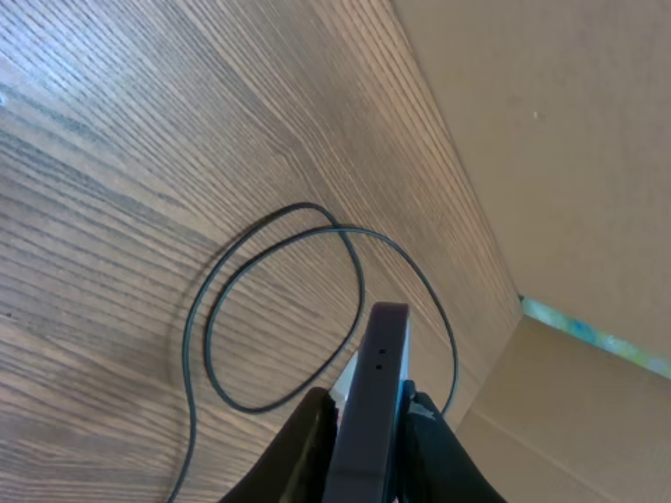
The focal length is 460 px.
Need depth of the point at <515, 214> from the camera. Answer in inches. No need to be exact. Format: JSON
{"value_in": 23}
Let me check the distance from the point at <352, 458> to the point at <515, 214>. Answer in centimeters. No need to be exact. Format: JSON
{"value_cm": 57}
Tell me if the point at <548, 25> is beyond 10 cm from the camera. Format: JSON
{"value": true}
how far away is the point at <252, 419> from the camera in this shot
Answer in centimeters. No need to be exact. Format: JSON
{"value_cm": 45}
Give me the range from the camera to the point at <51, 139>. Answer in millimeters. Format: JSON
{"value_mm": 272}
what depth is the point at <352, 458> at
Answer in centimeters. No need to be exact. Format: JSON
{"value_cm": 7}
